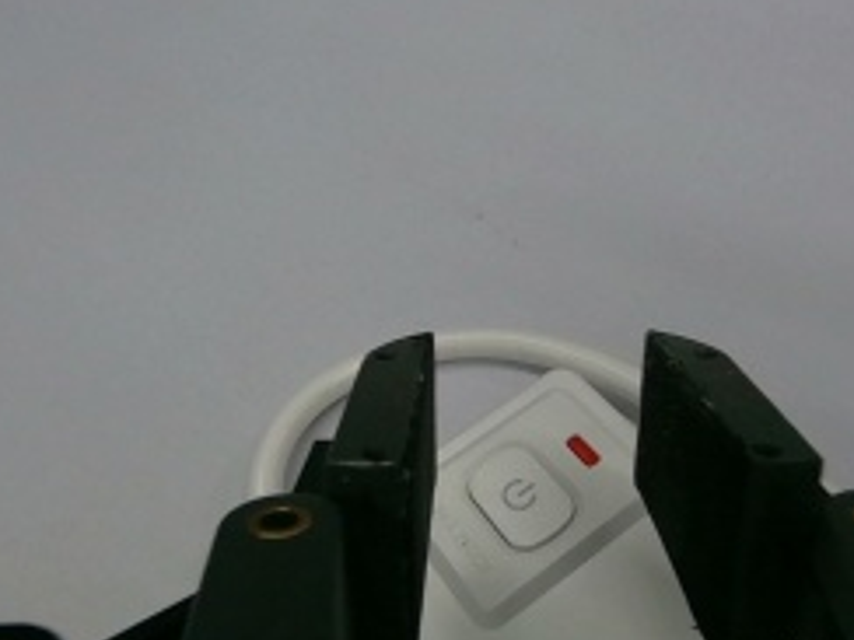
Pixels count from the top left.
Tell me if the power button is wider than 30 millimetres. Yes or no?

No.

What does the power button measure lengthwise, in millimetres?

The length of the power button is about 18 millimetres.

